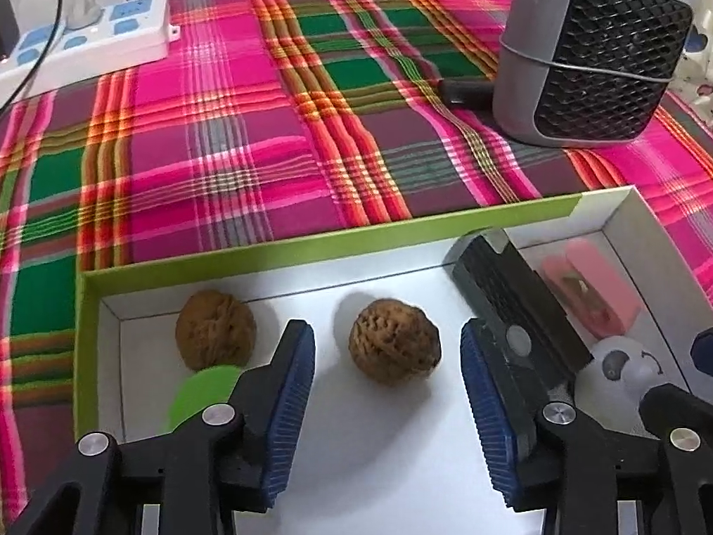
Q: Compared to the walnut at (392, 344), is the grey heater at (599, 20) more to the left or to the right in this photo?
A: right
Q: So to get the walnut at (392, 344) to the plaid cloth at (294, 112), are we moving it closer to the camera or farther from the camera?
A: farther
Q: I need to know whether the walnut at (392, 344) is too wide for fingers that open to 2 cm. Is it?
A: yes
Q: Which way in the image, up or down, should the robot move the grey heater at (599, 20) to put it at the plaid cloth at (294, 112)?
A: down
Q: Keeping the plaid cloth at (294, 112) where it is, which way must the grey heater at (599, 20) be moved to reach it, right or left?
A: left
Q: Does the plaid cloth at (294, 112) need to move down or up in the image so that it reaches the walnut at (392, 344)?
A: down
